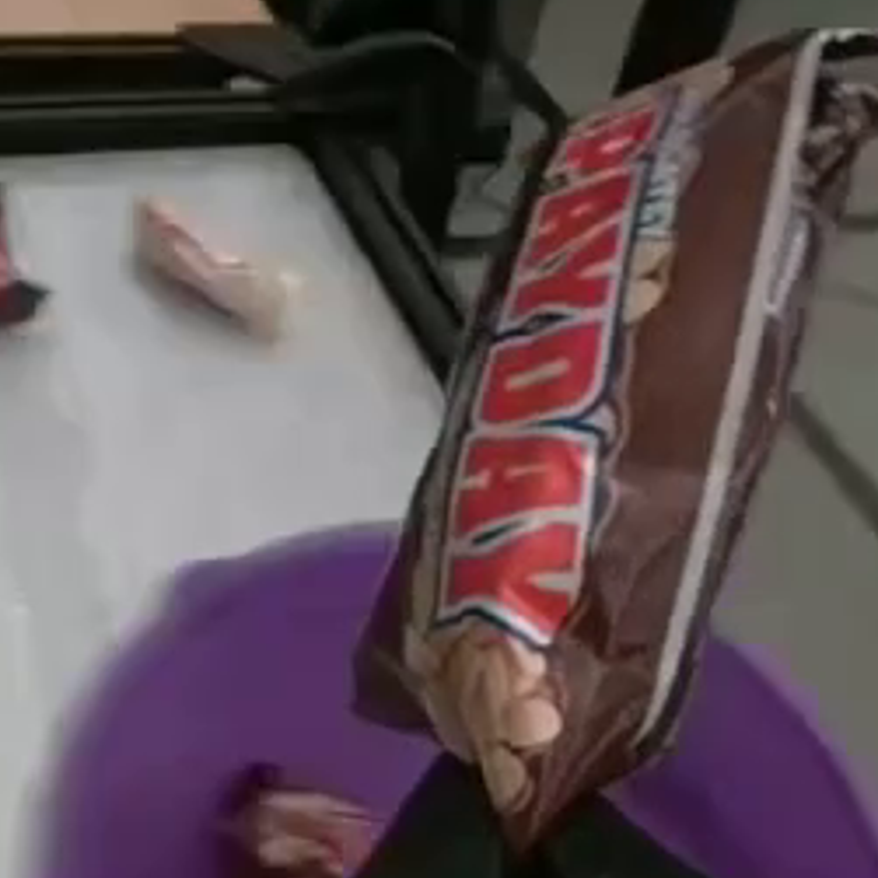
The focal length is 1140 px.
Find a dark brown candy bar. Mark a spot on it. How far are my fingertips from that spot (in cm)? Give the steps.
Where the fingertips would meet: at (515, 801), depth: about 10.9 cm
Dark brown candy bar: at (592, 390), depth: about 9.9 cm
Forward = object depth - fingertip depth = 9.9 - 10.9 = -1.0 cm
Right of the fingertips: about 0.6 cm
Down from the fingertips: about -3.7 cm
Distance = sqrt(forward^2 + right^2 + down^2) = sqrt((-1.0)^2 + 0.6^2 + (-3.7)^2) = 3.9 cm
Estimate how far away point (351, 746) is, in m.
0.258
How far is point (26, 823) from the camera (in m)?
0.299
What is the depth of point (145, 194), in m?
0.491
